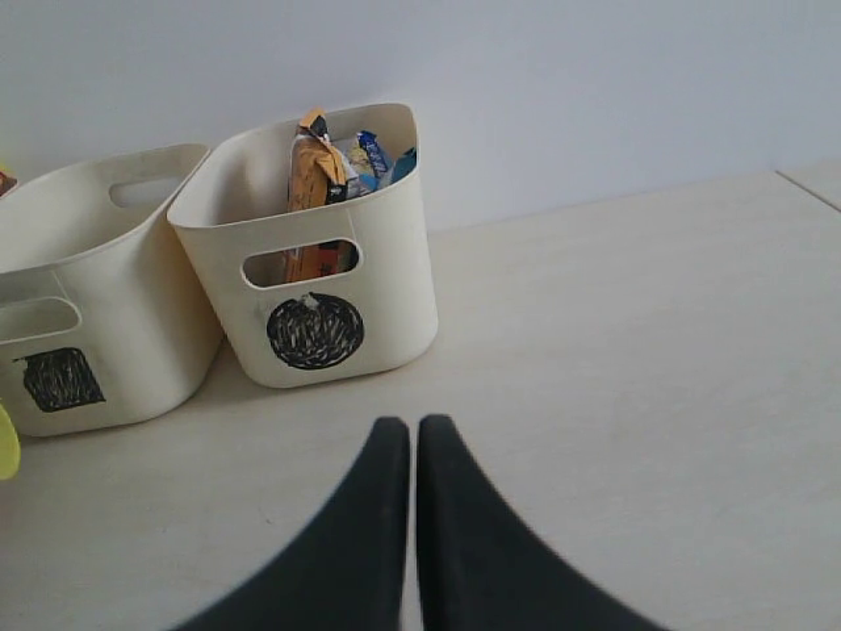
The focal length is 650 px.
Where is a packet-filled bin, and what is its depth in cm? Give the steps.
Position in the image: (360, 321)
Edge pixels: (197, 271), (424, 229)
Size in the image = sqrt((424 - 197)**2 + (271 - 229)**2) = 231 px
Real size ~ 15.9 cm
Depth = focal length * real size / size in the image = 650 * 15.9 / 231 = 44.7 cm
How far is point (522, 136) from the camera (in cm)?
64.6
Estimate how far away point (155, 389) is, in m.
0.480
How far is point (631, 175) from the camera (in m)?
0.674
